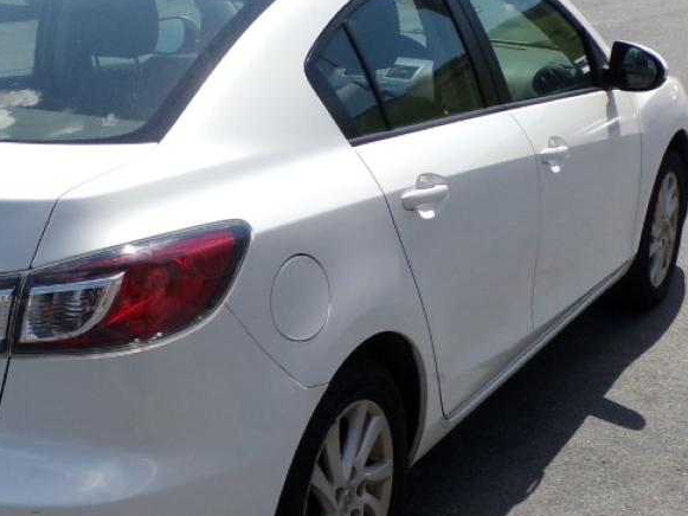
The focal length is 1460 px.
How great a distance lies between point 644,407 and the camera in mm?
5191

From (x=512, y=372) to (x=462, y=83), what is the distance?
0.90 metres

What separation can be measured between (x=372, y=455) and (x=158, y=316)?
3.25 ft

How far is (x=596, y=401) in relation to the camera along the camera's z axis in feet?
17.1

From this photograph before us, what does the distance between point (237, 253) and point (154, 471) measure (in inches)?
18.9

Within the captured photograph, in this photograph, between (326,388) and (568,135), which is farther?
(568,135)

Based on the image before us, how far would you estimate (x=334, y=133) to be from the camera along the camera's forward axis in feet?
11.5

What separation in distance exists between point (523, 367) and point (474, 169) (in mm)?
1294

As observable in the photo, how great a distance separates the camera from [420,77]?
13.2ft

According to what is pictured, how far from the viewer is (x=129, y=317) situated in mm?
2754

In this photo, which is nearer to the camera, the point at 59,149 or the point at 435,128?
the point at 59,149

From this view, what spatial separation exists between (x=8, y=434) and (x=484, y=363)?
5.87ft

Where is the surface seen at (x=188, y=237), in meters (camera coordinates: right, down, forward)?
(-0.31, -0.04, 2.89)

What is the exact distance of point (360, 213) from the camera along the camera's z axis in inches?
135

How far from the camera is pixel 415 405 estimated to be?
12.5 ft

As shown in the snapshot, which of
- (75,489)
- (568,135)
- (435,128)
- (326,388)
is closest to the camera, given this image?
(75,489)

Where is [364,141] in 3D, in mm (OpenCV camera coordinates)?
(48, -289, 3629)

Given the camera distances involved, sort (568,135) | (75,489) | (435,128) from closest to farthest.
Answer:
(75,489)
(435,128)
(568,135)

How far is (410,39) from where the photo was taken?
4.07 meters

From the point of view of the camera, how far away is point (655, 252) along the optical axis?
6.07m

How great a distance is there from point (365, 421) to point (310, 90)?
2.66 ft

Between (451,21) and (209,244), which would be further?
(451,21)

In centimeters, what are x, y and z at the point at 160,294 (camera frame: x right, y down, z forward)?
(-35, 7, 280)
